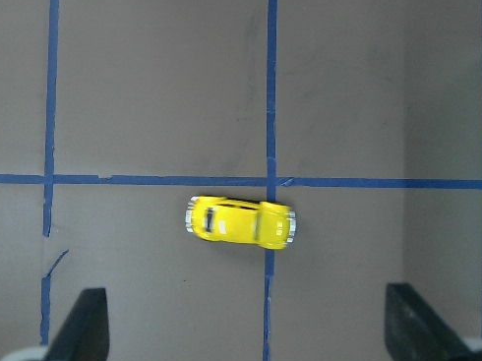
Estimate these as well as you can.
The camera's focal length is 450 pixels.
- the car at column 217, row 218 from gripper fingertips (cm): 31.7
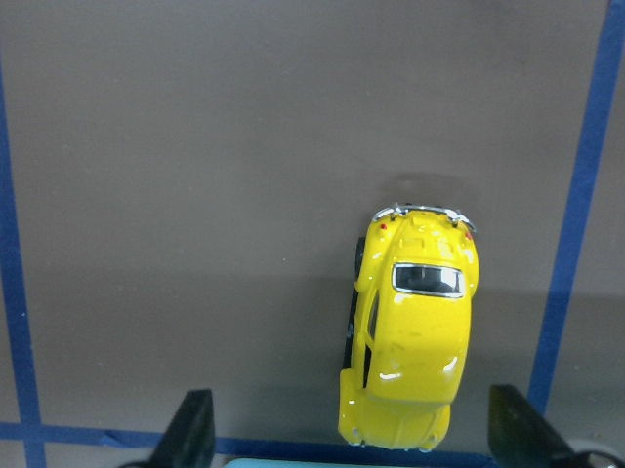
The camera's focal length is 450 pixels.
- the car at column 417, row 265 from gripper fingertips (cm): 5.4
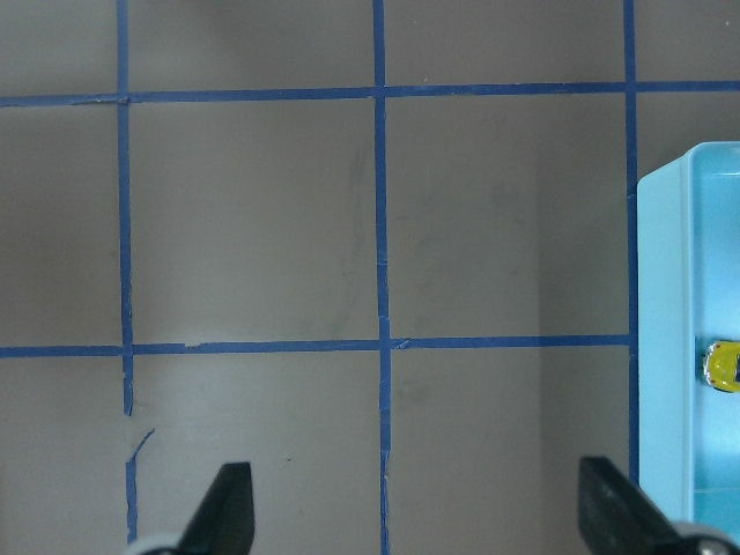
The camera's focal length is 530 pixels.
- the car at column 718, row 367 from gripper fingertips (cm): 44.8
